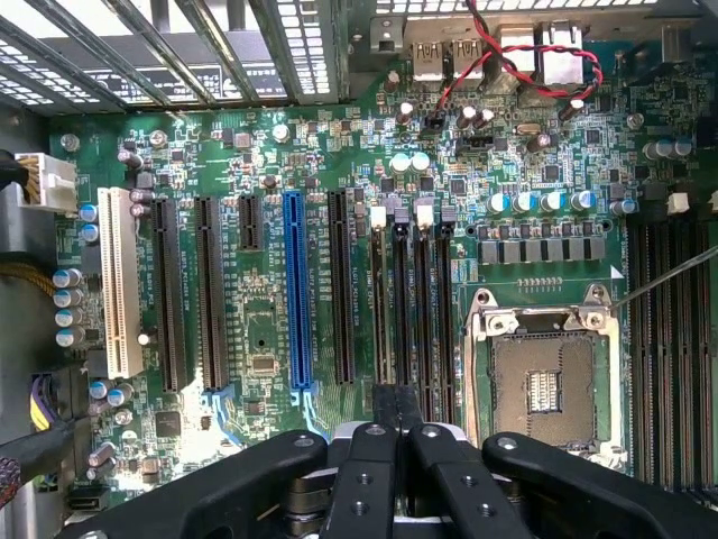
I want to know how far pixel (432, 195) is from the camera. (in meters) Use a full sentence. The z-distance from the camera to pixel (432, 195) is 0.214 m.
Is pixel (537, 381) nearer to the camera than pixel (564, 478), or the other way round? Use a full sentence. Depth-wise, of pixel (564, 478) and pixel (537, 381), the nearer is pixel (564, 478).
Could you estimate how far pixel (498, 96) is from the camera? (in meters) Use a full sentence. Along the camera's viewing axis, pixel (498, 96) is 0.213 m out.
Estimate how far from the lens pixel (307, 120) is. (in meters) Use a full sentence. From the lens, pixel (307, 120) is about 0.213 m away.
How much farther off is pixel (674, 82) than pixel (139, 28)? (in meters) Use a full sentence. The distance from the camera to pixel (674, 82) exceeds that to pixel (139, 28) by 0.075 m.
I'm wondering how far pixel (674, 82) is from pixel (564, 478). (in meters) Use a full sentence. The distance of pixel (564, 478) from pixel (674, 82) is about 0.219 m.
